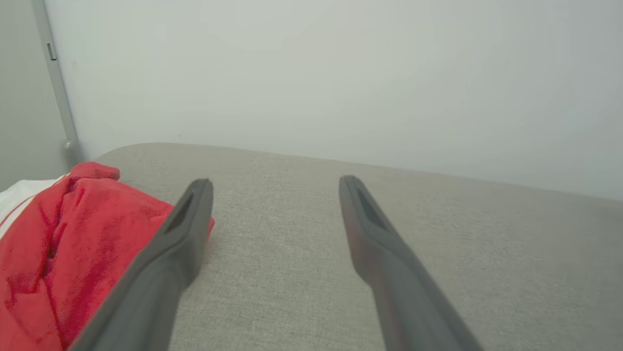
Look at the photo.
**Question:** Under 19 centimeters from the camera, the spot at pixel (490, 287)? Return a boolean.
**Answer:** False

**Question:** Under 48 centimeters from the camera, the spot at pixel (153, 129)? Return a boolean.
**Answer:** False

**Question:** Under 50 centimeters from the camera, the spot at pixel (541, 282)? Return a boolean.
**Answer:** True

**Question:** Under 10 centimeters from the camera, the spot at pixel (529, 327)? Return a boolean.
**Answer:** False

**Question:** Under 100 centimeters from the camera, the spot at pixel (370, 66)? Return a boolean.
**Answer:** True

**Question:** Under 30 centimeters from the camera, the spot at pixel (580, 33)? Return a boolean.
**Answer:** False

